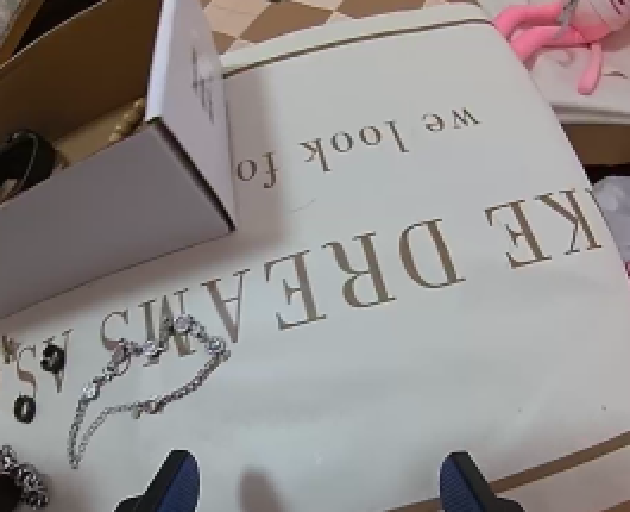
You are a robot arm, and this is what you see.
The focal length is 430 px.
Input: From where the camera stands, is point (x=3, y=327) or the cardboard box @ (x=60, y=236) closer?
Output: the cardboard box @ (x=60, y=236)
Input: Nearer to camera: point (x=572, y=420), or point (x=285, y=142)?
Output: point (x=572, y=420)
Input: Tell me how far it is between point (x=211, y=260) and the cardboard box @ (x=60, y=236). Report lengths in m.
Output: about 0.064 m
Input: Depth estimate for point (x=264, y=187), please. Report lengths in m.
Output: about 0.184 m
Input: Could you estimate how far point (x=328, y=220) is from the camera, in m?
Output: about 0.172 m
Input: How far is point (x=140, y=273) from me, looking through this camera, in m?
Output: about 0.178 m
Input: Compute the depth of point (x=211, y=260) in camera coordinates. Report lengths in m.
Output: about 0.174 m
